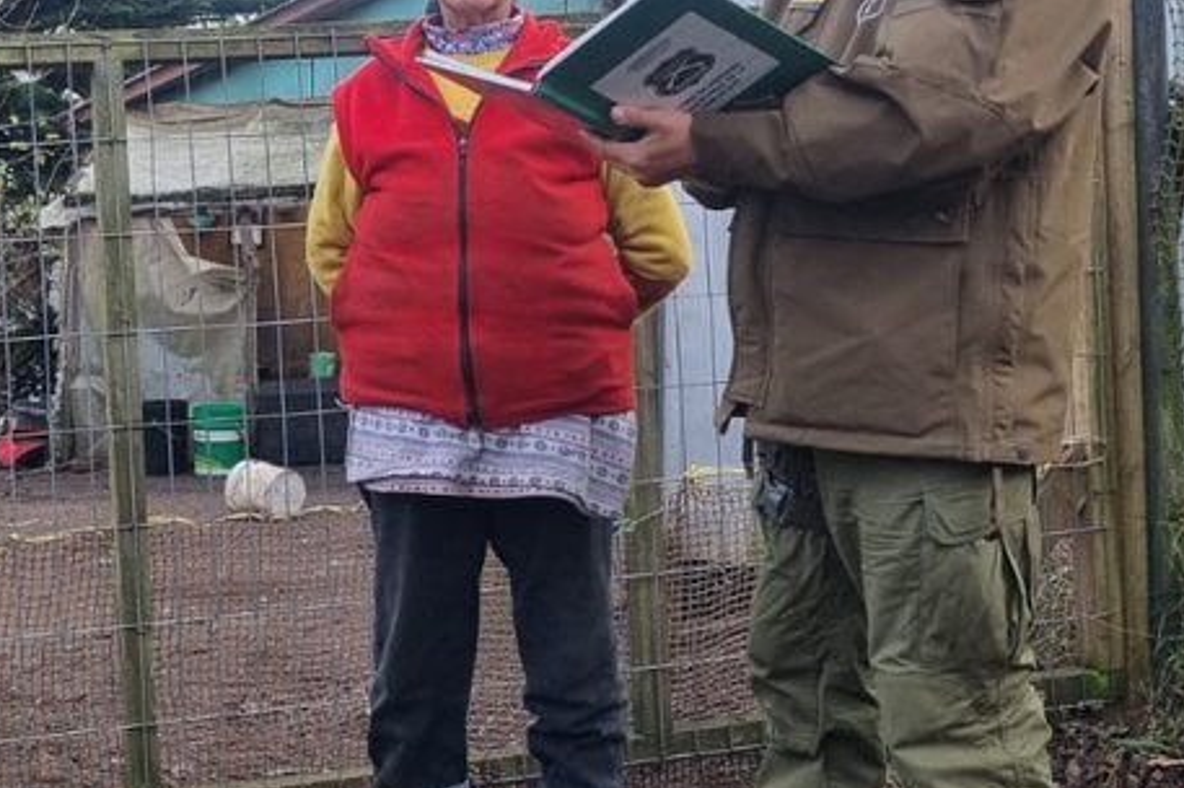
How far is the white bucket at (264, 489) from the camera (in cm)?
654.3
